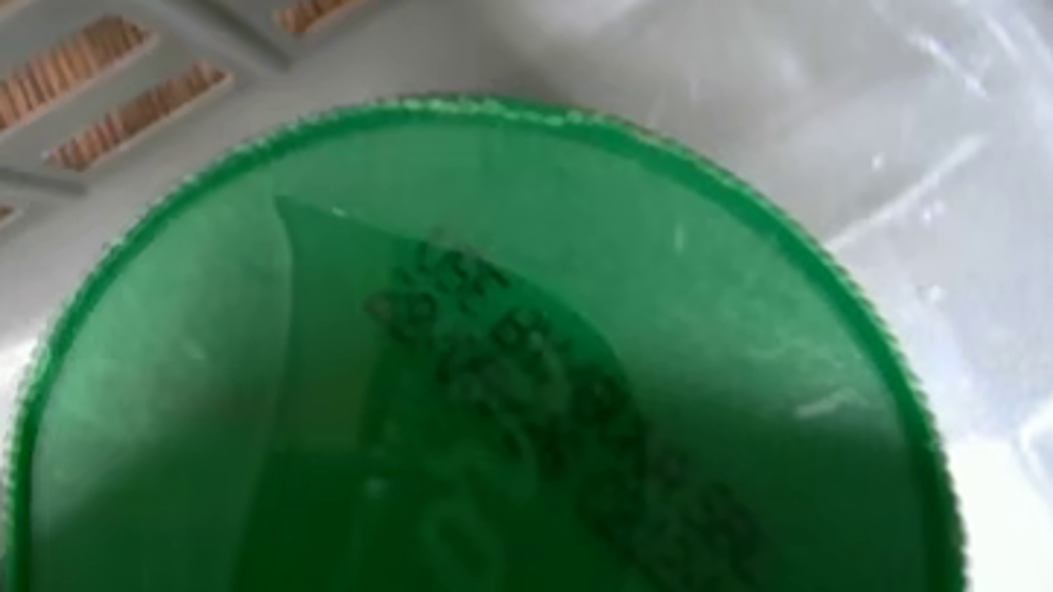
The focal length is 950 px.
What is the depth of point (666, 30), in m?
0.14
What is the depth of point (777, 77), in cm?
13.7
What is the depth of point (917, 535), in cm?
6.2
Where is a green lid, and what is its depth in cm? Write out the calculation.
Position in the image: (476, 482)
Opposite edges: (19, 423), (929, 427)
Size in pixels = sqrt((929 - 19)**2 + (427 - 423)**2) = 910 px
Real size ~ 6.4 cm
Depth = focal length * real size / size in pixels = 950 * 6.4 / 910 = 6.7 cm
